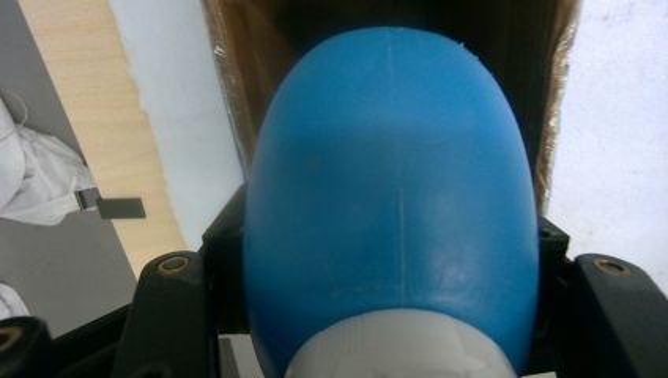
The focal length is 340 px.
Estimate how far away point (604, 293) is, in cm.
6.3
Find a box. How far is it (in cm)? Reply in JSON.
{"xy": [238, 95], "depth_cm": 10.5}
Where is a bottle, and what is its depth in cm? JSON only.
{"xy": [389, 189], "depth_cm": 6.3}
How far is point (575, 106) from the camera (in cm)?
25.6
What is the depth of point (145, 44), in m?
0.25
